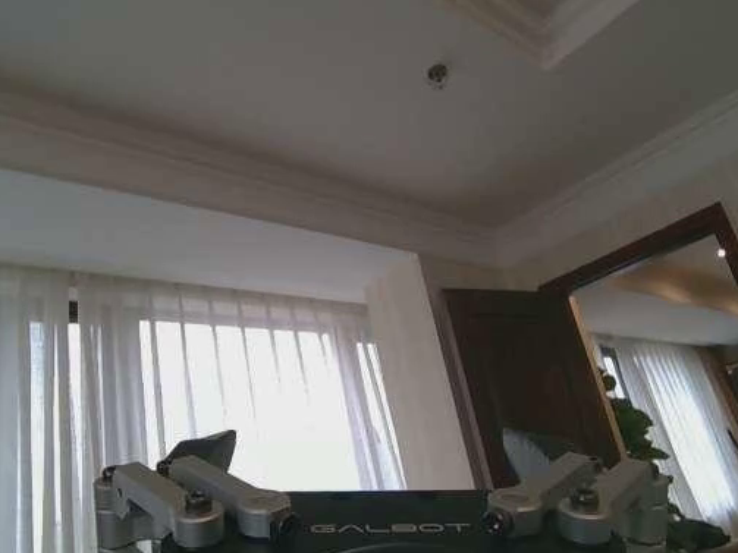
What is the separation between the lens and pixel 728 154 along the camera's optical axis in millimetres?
2516

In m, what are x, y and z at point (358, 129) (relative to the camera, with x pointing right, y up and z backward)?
(-0.041, 0.554, -2.227)

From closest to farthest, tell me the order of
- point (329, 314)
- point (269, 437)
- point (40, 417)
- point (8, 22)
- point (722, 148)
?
point (8, 22) → point (40, 417) → point (722, 148) → point (269, 437) → point (329, 314)

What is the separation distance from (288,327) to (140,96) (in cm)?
166.3

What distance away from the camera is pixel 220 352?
2900 mm

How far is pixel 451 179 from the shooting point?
2.720 m

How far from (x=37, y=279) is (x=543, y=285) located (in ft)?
7.898

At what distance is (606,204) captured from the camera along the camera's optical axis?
2.873m

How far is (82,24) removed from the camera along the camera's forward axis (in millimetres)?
1562

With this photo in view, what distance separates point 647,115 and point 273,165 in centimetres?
156.4

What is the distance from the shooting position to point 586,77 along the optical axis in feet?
7.169

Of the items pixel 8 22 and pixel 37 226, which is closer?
pixel 8 22

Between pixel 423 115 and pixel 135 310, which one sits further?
pixel 135 310

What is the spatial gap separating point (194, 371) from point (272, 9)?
5.710 feet

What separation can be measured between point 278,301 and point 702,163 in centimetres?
215.7

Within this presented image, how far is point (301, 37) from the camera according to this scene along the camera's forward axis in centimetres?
175.5

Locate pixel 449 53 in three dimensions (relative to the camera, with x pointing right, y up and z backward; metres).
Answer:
(0.259, 0.722, -1.931)

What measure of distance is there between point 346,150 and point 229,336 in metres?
1.205

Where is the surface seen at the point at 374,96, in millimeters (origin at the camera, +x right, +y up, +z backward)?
(18, 631, -2068)

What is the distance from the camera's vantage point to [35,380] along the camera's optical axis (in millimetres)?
2261

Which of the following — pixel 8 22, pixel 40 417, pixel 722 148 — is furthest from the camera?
pixel 722 148

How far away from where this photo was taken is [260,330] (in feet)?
10.205

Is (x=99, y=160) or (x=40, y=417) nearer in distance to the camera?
(x=99, y=160)
